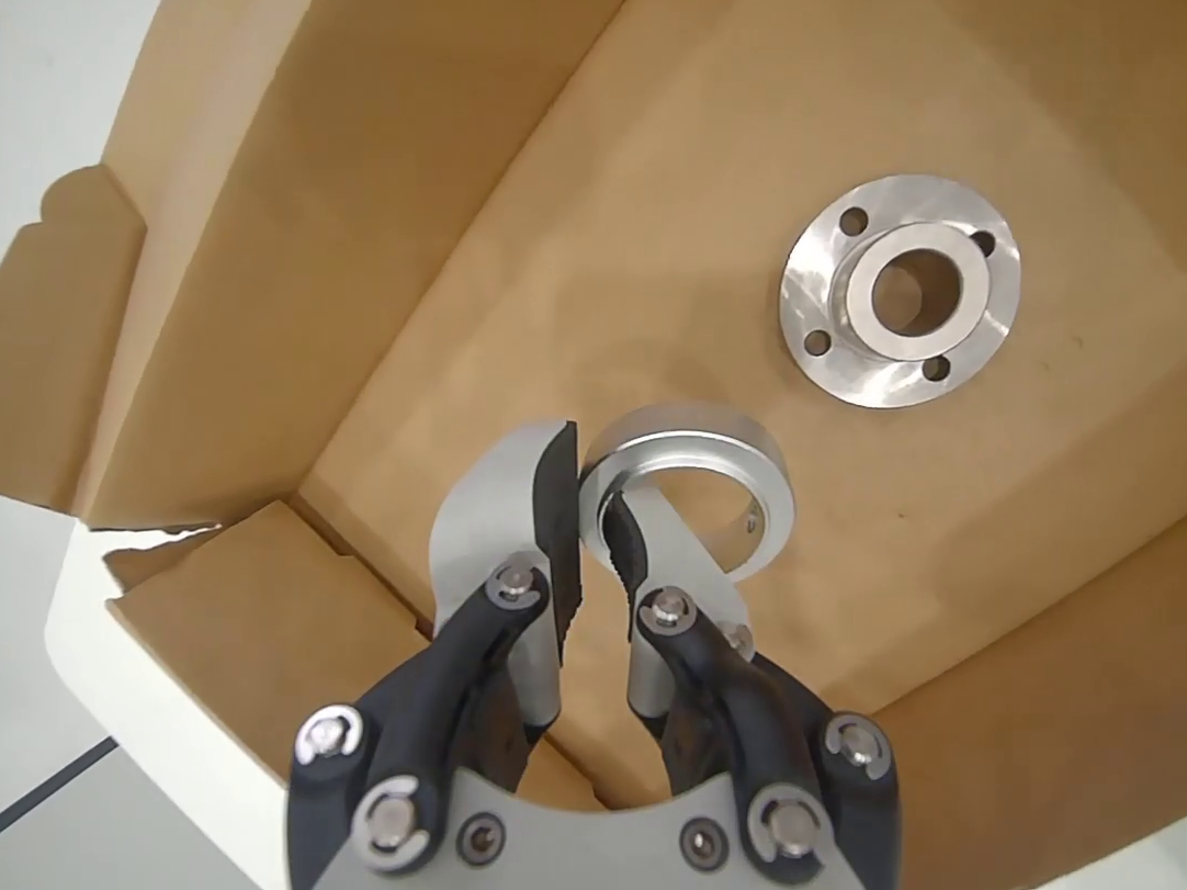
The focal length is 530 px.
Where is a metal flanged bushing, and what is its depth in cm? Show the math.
Location: (899, 288)
Endpoints: (822, 213), (978, 369)
Size in the image = √((978 − 822)² + (369 − 213)²) = 221 px
Actual size ≈ 5.5 cm
Distance = focal length × actual size ÷ size in the image = 530 × 5.5 ÷ 221 = 13.2 cm
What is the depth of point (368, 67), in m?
0.109
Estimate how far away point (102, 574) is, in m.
0.263
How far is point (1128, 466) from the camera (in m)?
0.128
